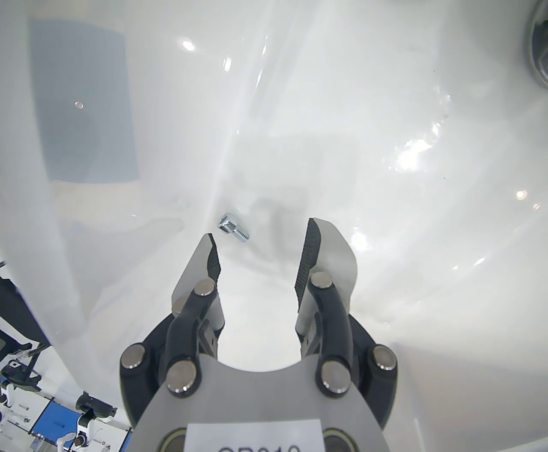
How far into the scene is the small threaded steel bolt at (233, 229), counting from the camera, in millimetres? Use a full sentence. The depth of the small threaded steel bolt at (233, 229) is 142 mm.
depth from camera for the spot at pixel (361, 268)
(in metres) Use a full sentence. The spot at pixel (361, 268) sits 0.148 m from the camera.
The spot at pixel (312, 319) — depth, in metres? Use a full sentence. From where the picture was taken, the spot at pixel (312, 319) is about 0.079 m away.
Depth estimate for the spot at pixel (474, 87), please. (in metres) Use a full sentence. The range from the camera to the spot at pixel (474, 87) is 0.083 m.
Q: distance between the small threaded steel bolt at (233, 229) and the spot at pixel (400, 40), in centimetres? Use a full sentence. The real-world distance between the small threaded steel bolt at (233, 229) and the spot at pixel (400, 40) is approximately 12.9 cm.
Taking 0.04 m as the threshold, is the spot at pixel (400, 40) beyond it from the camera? Yes.
